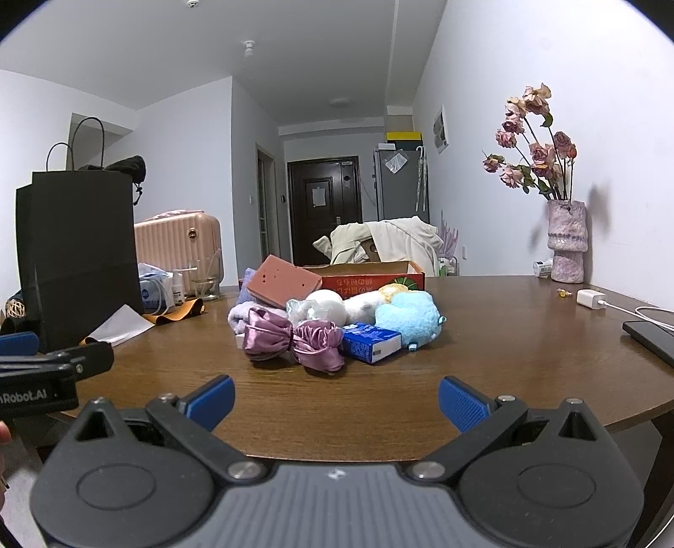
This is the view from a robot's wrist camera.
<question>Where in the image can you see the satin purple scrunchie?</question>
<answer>(x=293, y=339)</answer>
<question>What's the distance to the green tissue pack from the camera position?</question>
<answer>This image doesn't seem to have a green tissue pack in it.</answer>
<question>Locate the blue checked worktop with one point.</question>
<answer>The camera can't see the blue checked worktop from here.</answer>
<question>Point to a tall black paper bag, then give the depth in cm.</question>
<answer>(x=80, y=245), 42.0cm</answer>
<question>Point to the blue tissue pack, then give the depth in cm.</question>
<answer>(x=371, y=342), 33.7cm</answer>
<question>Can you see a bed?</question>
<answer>no</answer>
